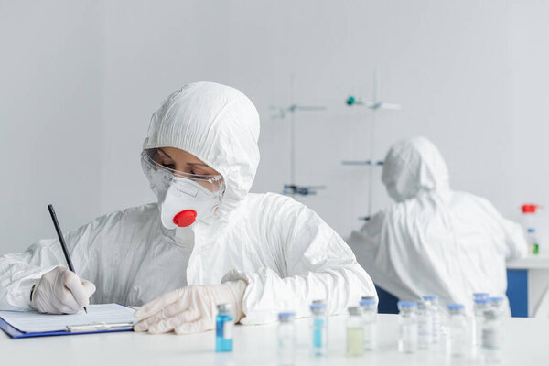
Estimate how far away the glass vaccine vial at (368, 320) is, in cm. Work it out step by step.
Endpoints: (367, 296), (373, 350)
True size ~ 8.2 cm
Apparent size = sqrt((373 - 367)**2 + (350 - 296)**2) = 54 px
Focal length ~ 650 px
Depth = focal length * true size / apparent size = 650 * 8.2 / 54 = 98.7 cm
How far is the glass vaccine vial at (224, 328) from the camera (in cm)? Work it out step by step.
Endpoints: (224, 303), (224, 352)
True size ~ 7.3 cm
Apparent size = 352 - 303 = 49 px
Depth = focal length * true size / apparent size = 650 * 7.3 / 49 = 96.8 cm
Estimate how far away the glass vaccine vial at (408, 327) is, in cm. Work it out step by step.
Endpoints: (407, 301), (407, 353)
True size ~ 7.8 cm
Apparent size = 353 - 301 = 52 px
Depth = focal length * true size / apparent size = 650 * 7.8 / 52 = 97.5 cm
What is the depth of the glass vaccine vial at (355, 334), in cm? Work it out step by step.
Endpoints: (355, 306), (355, 356)
True size ~ 7.4 cm
Apparent size = 356 - 306 = 50 px
Depth = focal length * true size / apparent size = 650 * 7.4 / 50 = 96.2 cm
